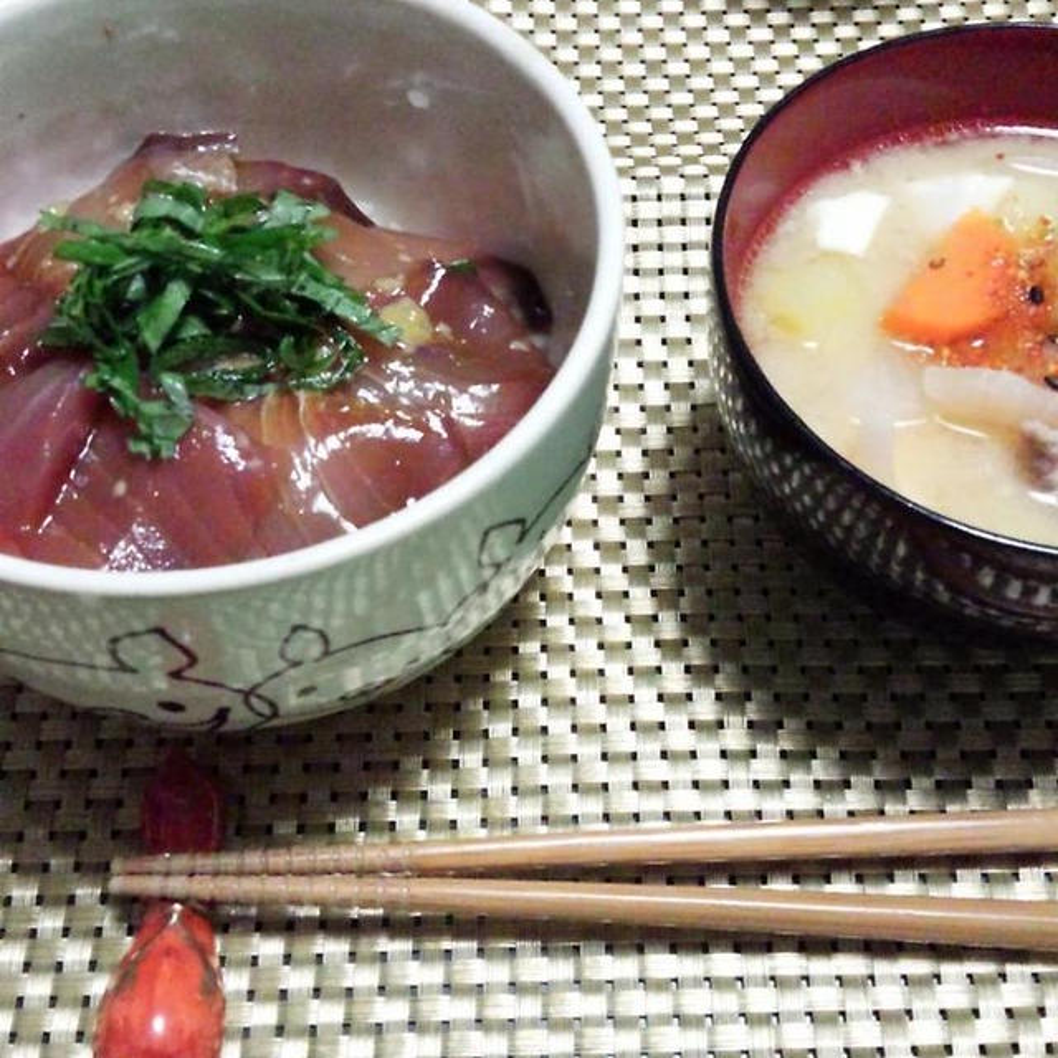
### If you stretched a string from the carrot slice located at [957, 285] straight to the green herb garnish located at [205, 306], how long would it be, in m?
about 0.142 m

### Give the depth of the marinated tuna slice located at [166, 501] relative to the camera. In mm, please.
about 323 mm

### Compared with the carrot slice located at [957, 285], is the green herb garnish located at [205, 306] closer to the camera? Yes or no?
yes

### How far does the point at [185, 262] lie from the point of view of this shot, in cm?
about 33.6 cm

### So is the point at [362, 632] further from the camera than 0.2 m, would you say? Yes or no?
yes

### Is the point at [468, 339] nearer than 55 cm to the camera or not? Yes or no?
yes

